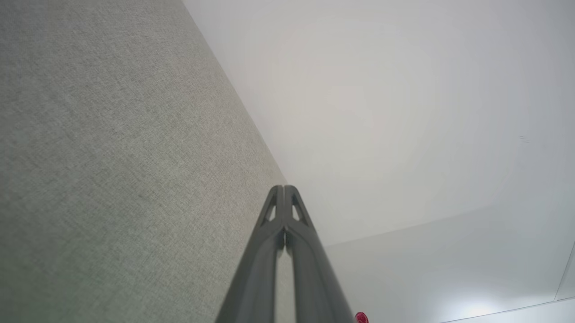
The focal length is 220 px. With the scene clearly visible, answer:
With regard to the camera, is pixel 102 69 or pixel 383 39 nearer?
pixel 102 69

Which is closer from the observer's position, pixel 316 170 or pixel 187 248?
pixel 187 248

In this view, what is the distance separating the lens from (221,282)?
204mm

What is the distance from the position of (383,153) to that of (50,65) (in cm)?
68.7

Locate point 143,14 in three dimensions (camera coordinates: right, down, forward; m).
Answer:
(-0.166, -0.178, 0.241)

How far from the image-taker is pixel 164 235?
16.8 cm

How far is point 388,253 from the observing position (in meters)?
0.880

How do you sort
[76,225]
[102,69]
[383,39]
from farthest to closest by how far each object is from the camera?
1. [383,39]
2. [102,69]
3. [76,225]

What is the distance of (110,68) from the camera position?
0.578ft

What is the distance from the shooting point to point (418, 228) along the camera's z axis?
815 mm

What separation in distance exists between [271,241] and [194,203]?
15.8 centimetres

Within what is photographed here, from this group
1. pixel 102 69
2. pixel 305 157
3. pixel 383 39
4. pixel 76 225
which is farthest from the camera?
pixel 305 157

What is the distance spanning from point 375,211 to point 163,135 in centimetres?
75.2

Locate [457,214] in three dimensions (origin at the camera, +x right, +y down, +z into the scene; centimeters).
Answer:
(59.6, 16.1, 75.8)

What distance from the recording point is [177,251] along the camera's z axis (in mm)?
173

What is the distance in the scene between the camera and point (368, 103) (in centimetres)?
58.2

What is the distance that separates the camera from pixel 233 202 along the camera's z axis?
0.855ft

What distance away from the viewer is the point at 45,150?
4.65 inches

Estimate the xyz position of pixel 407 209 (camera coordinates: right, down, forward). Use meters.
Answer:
(0.424, 0.142, 0.774)

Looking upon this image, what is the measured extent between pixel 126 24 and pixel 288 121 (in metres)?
0.455

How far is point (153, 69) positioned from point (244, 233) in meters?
0.204

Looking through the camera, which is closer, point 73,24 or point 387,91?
point 73,24

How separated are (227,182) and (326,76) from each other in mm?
419
